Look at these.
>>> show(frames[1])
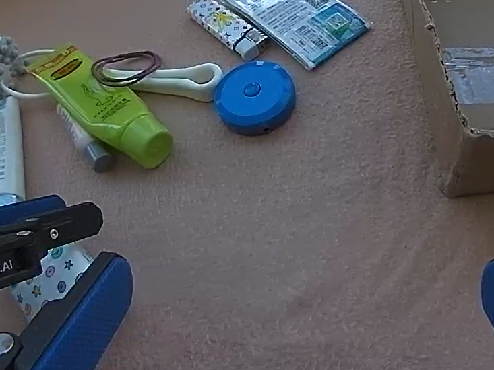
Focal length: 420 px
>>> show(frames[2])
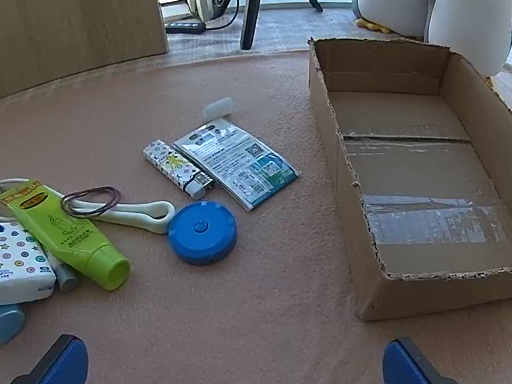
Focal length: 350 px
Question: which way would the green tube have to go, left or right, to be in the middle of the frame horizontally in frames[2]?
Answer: Right

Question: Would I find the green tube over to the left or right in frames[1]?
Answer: Left

